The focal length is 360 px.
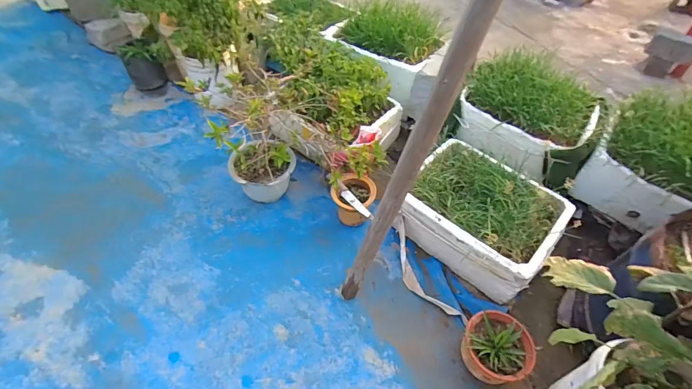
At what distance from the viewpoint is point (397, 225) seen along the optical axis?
149.4 cm

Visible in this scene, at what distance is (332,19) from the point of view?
2.00 metres

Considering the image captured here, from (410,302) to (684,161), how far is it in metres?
1.04

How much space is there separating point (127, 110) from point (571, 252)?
2.38 m

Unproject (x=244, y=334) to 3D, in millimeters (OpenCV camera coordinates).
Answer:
(-361, 497, 1270)

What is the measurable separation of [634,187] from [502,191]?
528 millimetres

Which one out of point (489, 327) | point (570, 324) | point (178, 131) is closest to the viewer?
point (489, 327)

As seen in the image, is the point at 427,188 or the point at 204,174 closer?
the point at 427,188

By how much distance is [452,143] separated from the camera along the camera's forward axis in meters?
1.48

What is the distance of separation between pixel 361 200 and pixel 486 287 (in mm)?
589

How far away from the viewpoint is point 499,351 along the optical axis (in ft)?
3.72

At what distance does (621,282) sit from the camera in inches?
44.22

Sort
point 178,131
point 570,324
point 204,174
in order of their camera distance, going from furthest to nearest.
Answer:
point 178,131, point 204,174, point 570,324

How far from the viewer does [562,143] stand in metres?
1.42

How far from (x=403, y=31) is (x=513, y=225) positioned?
1023mm

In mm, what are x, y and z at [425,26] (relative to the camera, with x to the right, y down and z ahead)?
(399, -846, 1799)

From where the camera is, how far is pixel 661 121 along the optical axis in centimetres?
129.5

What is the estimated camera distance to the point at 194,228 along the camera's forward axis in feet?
5.09

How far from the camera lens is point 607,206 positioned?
150.7 cm

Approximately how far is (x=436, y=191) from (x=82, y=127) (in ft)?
6.24

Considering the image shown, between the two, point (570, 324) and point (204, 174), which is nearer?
point (570, 324)

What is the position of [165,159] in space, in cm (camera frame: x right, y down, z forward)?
(-91.2, -17.7, 180.1)
